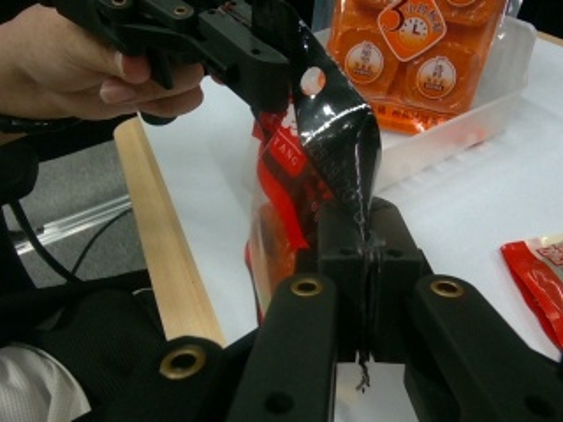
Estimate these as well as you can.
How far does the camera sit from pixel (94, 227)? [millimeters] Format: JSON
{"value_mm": 1375}
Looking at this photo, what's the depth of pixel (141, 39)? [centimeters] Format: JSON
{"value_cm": 14.8}
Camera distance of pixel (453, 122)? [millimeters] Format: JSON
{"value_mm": 298}
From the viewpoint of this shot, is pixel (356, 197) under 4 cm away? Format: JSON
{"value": false}
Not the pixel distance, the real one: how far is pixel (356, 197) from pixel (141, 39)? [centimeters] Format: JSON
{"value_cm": 10.8}
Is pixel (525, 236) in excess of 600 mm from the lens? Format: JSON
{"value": false}
